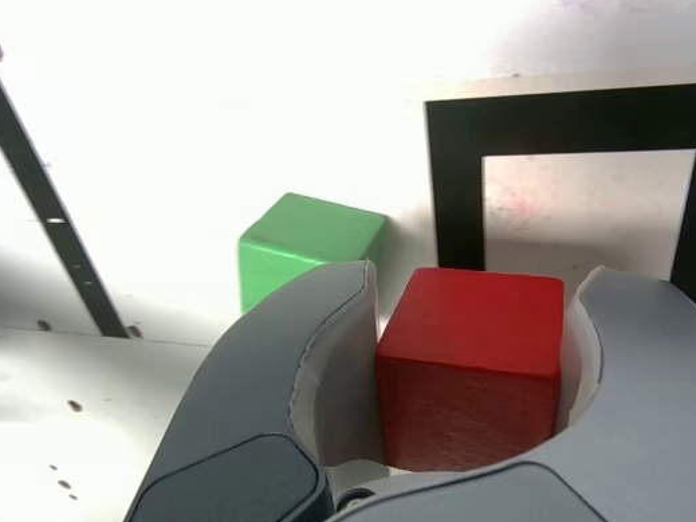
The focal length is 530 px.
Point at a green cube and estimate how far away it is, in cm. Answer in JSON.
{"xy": [310, 243], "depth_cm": 17.1}
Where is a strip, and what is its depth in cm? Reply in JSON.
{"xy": [34, 180], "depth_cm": 23.3}
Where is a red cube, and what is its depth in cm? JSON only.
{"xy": [474, 361], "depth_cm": 10.9}
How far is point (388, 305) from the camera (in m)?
0.215
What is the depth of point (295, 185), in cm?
19.7
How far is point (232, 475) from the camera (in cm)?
7.0
